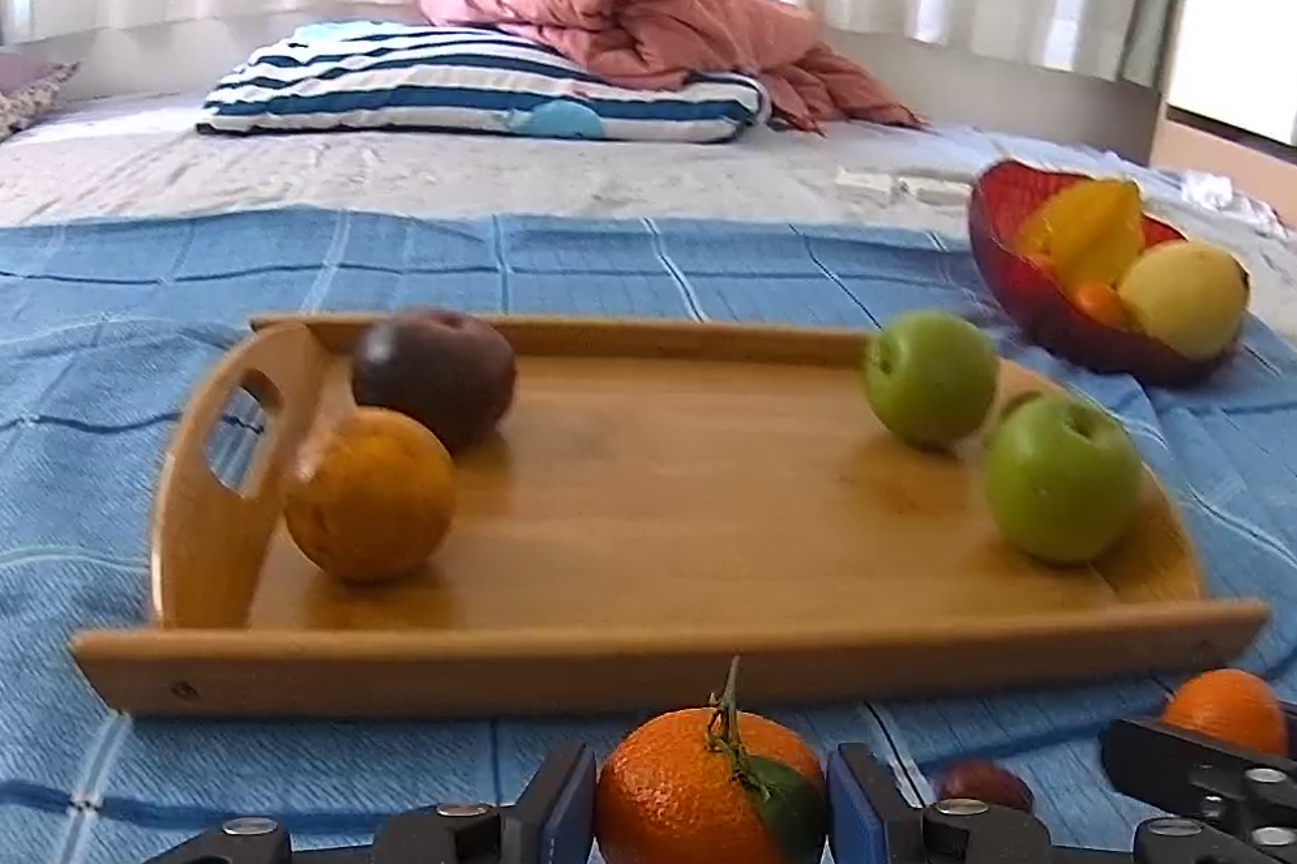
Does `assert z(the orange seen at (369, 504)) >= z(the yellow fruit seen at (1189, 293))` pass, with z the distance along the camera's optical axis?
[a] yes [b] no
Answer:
b
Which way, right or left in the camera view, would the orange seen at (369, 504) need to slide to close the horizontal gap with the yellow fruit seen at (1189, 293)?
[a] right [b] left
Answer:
a
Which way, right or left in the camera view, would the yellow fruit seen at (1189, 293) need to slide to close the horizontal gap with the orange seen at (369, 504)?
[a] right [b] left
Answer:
b
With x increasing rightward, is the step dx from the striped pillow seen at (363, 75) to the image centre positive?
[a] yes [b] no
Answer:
a
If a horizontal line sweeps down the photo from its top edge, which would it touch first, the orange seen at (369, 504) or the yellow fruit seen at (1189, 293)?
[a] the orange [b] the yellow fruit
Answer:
b
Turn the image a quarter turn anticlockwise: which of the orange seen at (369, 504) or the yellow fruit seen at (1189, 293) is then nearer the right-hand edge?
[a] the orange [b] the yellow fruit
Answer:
a
